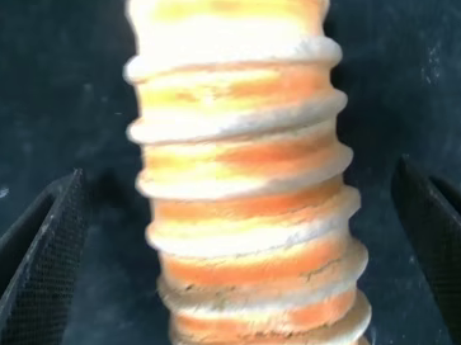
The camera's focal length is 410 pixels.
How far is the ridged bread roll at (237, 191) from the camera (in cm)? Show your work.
True span ≈ 5.3 cm
Edge pixels: (150, 203), (342, 178)
Apparent span = √((342 - 150)² + (203 - 178)²) = 194 px
Depth = focal length × true span / apparent span = 410 × 5.3 / 194 = 11.2 cm
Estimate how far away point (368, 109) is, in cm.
14.0
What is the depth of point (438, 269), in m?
0.098
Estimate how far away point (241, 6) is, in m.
0.095
